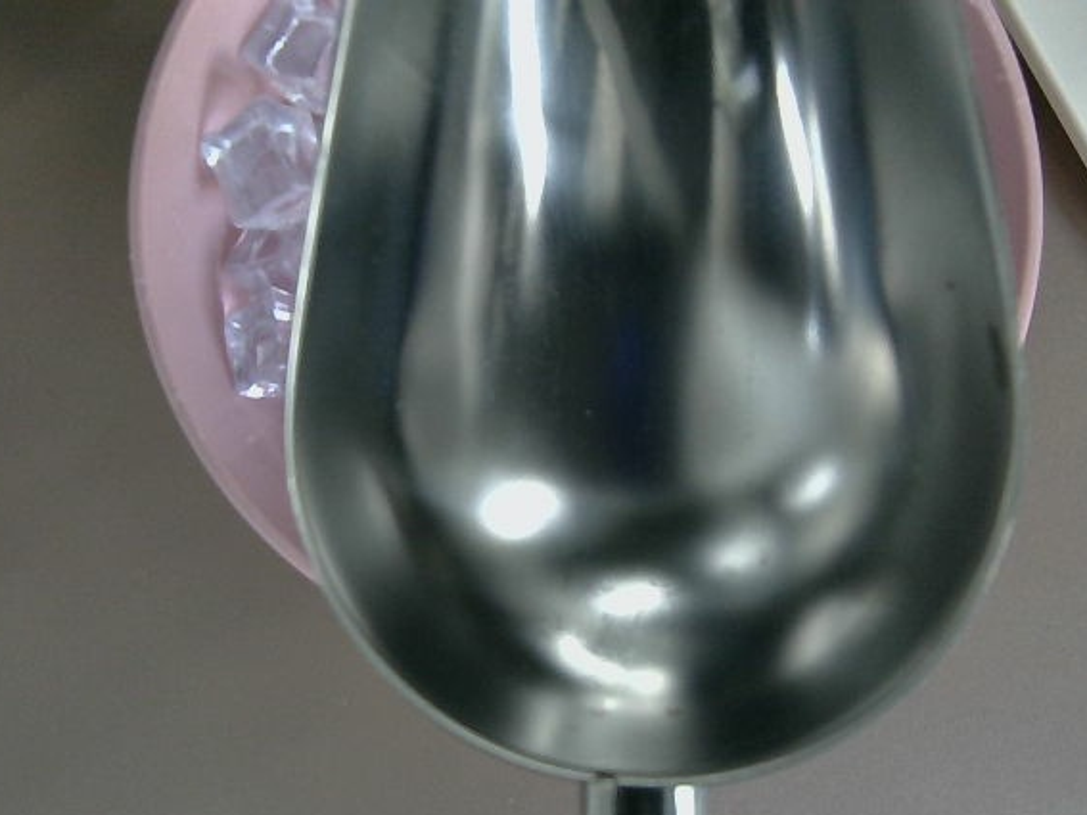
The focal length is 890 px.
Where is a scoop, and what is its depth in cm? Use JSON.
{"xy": [656, 382], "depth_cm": 13.6}
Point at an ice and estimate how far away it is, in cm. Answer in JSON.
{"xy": [263, 158], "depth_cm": 21.3}
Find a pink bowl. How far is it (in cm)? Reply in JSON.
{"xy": [200, 87], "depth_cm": 20.3}
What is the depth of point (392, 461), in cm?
13.2
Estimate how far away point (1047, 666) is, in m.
0.294
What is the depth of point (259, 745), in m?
0.294
